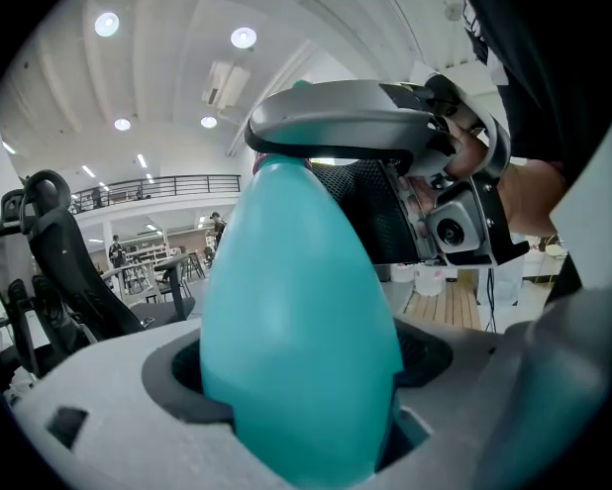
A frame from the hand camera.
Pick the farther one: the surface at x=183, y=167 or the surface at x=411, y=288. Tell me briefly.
The surface at x=183, y=167 is further away.
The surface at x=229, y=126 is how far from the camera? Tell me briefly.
About 14.2 feet from the camera.
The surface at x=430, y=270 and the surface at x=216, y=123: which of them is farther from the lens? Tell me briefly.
Probably the surface at x=216, y=123.
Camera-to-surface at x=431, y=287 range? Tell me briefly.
About 4.0 feet.
